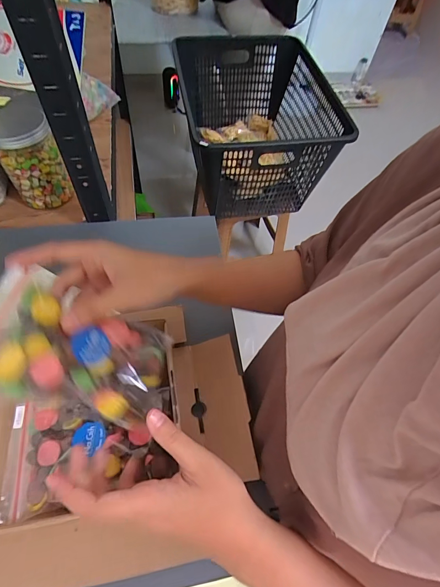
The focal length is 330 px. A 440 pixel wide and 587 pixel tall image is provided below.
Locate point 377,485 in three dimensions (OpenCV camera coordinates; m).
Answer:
(0.093, 0.113, 0.197)

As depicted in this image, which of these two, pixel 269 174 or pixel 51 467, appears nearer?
pixel 51 467

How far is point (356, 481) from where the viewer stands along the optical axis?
7.89 inches

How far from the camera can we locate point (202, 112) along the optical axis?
1279 millimetres

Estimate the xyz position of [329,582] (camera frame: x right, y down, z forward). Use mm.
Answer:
(75, 197, 227)

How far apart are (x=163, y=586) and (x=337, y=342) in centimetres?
27.9

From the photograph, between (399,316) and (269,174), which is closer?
(399,316)

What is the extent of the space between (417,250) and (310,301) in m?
0.08

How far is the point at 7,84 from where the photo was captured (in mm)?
587

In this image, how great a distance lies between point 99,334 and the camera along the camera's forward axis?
0.26 m

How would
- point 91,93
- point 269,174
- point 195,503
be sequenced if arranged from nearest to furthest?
point 195,503 → point 91,93 → point 269,174

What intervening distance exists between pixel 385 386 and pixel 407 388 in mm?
12

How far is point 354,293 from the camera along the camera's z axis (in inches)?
9.21

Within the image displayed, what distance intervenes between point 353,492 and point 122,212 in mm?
1195

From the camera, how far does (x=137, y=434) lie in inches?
11.81

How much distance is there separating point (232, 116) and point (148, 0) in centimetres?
55.4

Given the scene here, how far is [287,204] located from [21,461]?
996mm

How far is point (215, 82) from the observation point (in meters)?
1.21

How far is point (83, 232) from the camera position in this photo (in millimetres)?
524

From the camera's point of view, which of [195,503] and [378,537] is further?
[195,503]

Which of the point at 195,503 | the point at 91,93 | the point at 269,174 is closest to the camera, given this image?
the point at 195,503

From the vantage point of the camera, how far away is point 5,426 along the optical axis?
0.34 metres

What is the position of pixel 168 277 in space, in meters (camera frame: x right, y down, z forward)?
(-0.045, -0.013, 0.285)
